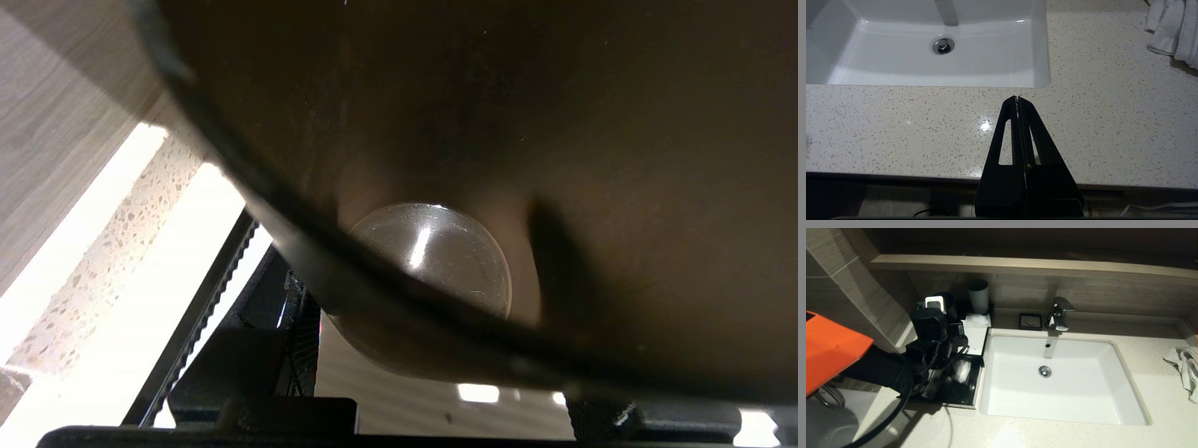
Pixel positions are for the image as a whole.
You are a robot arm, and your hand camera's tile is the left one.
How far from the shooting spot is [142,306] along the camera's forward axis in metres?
0.224

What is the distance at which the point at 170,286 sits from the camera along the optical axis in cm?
23.0

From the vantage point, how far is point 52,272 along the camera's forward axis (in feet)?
0.624

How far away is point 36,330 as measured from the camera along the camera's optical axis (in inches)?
7.12

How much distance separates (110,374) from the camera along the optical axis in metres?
0.206

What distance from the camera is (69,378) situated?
0.202m

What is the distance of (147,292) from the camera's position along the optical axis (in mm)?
229

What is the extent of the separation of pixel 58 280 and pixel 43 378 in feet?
0.153

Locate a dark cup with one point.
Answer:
(436, 261)

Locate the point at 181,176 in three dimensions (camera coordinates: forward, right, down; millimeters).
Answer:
(253, -136, -34)

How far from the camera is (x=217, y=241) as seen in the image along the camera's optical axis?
0.244m

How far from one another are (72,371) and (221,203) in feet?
0.383

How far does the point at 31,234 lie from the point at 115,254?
0.114 ft

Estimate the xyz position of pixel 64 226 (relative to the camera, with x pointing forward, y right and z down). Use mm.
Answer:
(202, -168, -2)
